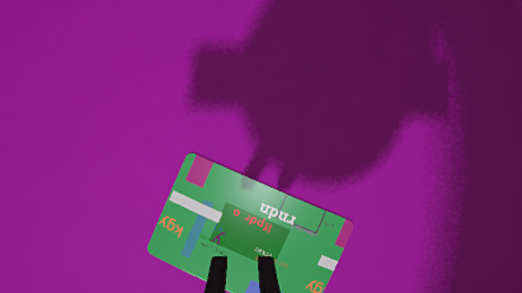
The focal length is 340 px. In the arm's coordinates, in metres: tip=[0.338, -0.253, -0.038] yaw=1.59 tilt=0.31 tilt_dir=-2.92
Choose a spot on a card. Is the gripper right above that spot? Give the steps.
Card: at (247, 231)
Spot straight below the gripper: (247, 243)
Gap right in the image ~ 0.000 m
Gap up in the image ~ 0.006 m
Image right, in the arm's axes = (cos(yaw), sin(yaw)) = (cos(1.59), sin(1.59)) = (-0.019, 1.000)
Image up, in the arm's axes = (-sin(yaw), cos(yaw)) = (-1.000, -0.019)
Move = gap right * image right + gap up * image up = 0.000 * (-0.019, 1.000) + 0.006 * (-1.000, -0.019) = (-0.006, 0.000) m
Target = tip + move = (0.338, -0.253) + (-0.006, 0.000) = (0.332, -0.253) m
Distance to move = sqrt((-0.006)**2 + 0.000**2) = 0.006 m
Lined up (within 0.02 m)? 0.006 < 0.02, so yes
